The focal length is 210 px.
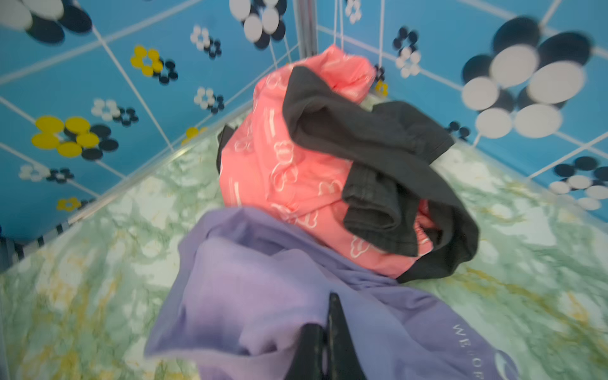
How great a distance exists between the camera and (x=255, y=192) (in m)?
0.290

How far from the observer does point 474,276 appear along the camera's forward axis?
0.994 ft

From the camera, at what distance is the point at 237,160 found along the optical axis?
31.1 cm

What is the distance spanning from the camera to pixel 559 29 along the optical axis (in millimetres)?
276

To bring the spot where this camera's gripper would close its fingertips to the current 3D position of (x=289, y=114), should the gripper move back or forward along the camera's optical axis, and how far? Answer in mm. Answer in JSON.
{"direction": "forward", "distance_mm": 158}

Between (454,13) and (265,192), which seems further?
(454,13)

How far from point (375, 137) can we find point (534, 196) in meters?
0.311

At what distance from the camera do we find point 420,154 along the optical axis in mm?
310

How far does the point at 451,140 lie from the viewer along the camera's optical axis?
1.195ft

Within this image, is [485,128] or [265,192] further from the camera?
[485,128]

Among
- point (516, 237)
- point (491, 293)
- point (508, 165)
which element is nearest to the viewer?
point (491, 293)

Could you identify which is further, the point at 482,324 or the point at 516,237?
the point at 516,237

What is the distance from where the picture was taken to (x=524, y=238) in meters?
0.326

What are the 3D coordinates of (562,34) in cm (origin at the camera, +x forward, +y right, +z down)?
(27.6, 31.8, -18.6)

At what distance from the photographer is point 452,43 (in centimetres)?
37.0

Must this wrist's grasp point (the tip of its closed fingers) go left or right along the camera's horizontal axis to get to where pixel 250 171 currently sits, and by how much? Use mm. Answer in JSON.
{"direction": "left", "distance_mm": 97}

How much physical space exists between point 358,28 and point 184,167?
469mm

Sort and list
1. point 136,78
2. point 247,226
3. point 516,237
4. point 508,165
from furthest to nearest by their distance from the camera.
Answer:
point 508,165
point 136,78
point 516,237
point 247,226

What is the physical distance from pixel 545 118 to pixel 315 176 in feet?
1.242

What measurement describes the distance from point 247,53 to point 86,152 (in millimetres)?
372

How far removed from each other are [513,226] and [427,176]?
0.193 meters

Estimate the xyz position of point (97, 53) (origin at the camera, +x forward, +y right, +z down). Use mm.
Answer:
(340, -358, -196)

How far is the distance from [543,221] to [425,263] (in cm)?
22.3

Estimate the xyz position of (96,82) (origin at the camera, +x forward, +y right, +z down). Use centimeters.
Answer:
(35.8, -37.7, -16.1)

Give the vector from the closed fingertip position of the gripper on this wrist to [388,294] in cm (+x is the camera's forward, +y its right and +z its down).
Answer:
(16.0, 8.4, 7.3)

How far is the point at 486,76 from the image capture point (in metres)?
0.362

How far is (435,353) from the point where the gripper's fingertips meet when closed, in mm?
203
